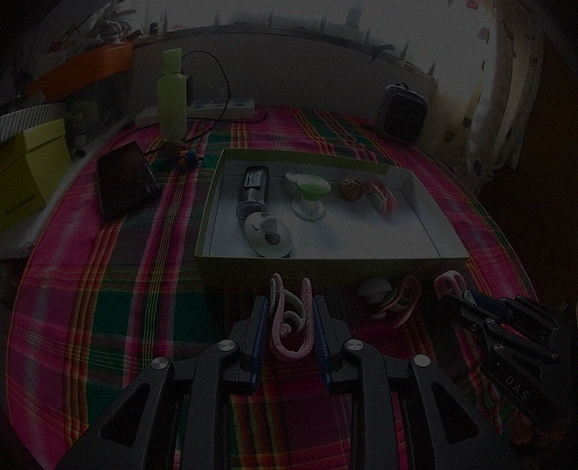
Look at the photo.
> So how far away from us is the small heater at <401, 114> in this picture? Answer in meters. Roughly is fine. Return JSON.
{"result_m": 0.38}
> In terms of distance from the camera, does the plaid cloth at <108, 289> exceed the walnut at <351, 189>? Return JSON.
{"result": false}
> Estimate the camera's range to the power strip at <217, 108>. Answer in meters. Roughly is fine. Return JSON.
{"result_m": 0.35}
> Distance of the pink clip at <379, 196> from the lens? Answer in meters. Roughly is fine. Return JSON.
{"result_m": 0.24}
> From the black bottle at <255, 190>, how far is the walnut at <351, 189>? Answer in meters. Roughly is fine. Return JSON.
{"result_m": 0.10}
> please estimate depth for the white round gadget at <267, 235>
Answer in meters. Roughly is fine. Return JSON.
{"result_m": 0.16}
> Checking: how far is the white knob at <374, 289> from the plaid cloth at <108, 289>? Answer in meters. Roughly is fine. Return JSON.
{"result_m": 0.21}
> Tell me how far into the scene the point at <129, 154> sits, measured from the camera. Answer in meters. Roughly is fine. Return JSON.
{"result_m": 0.24}
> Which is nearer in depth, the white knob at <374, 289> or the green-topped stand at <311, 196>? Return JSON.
{"result": "white knob"}
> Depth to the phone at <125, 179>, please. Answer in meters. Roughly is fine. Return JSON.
{"result_m": 0.21}
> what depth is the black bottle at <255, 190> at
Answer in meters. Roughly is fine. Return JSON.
{"result_m": 0.20}
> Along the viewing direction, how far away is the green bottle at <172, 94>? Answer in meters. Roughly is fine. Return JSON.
{"result_m": 0.24}
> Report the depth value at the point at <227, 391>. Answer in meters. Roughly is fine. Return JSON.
{"result_m": 0.06}
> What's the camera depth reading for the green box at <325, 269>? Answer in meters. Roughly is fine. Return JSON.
{"result_m": 0.15}
